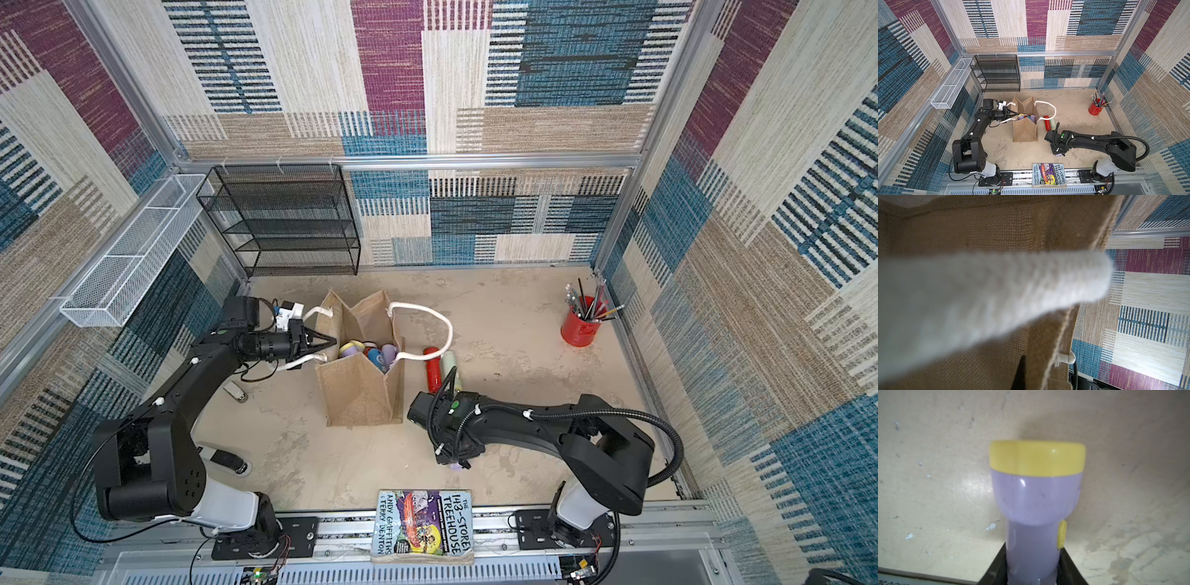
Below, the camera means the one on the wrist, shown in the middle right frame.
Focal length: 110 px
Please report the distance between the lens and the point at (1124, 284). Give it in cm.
around 68.6cm

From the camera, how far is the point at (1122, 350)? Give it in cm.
around 68.0cm

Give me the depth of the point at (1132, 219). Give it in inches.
around 22.0in

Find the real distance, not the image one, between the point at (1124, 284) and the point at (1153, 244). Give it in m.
around 0.255m

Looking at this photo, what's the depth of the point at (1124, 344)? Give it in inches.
around 26.7in

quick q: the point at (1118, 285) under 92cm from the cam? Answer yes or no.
yes

